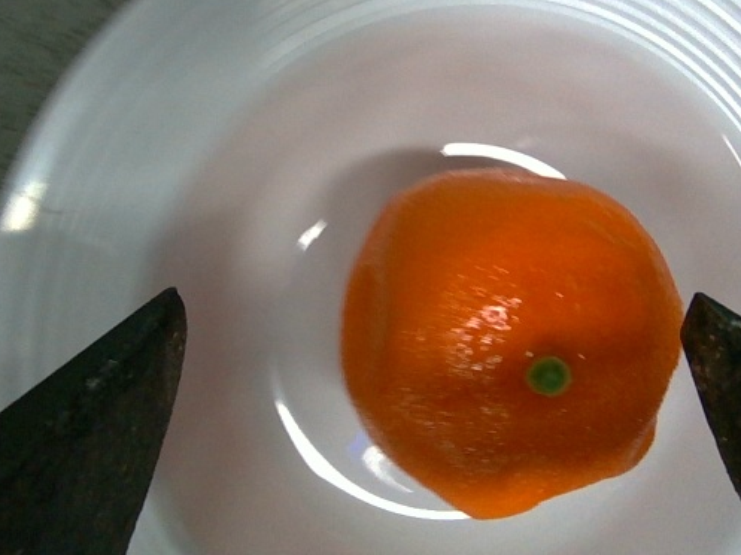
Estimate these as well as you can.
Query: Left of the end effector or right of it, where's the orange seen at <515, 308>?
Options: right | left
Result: right
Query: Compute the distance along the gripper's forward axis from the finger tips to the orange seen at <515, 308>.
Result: 0.5 cm.
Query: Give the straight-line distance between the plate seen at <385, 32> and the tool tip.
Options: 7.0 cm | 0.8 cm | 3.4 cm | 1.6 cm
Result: 7.0 cm
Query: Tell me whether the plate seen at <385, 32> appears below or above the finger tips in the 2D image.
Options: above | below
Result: above
